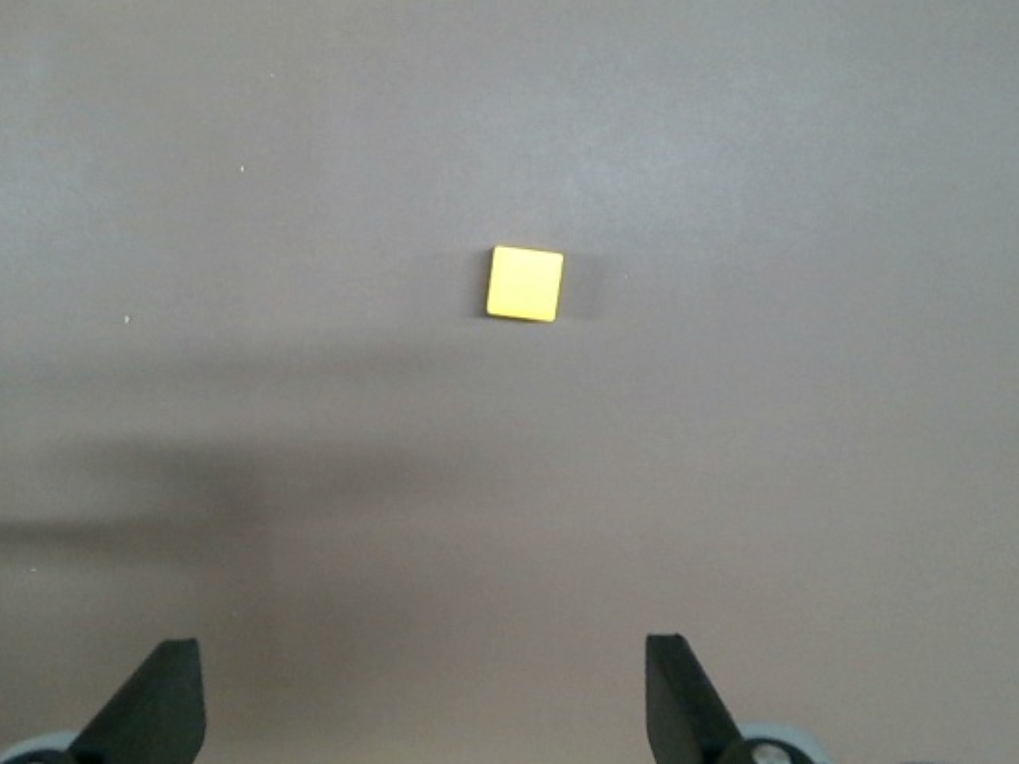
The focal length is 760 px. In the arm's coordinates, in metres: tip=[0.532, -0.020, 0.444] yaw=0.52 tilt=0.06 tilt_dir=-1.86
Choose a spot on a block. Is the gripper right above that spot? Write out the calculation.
Block: pixel (527, 285)
Spot straight below the gripper: (480, 361)
Gap right in the picture ≈ 0.036 m
Gap up in the picture ≈ 0.061 m
Picture right, in the arm's axes = (cos(yaw), sin(yaw)) = (cos(0.52), sin(0.52)) = (0.868, 0.497)
Picture up, in the arm's axes = (-sin(yaw), cos(yaw)) = (-0.497, 0.868)
Move = gap right · picture right + gap up · picture up = 0.036 · (0.868, 0.497) + 0.061 · (-0.497, 0.868) = (0.001, 0.071) m
Target = tip + move = (0.532, -0.020) + (0.001, 0.071) = (0.533, 0.051) m
Distance to move = √(0.001² + 0.071²) = 0.071 m
Lined up (within 0.02 m)? 0.071 ≥ 0.02, so no
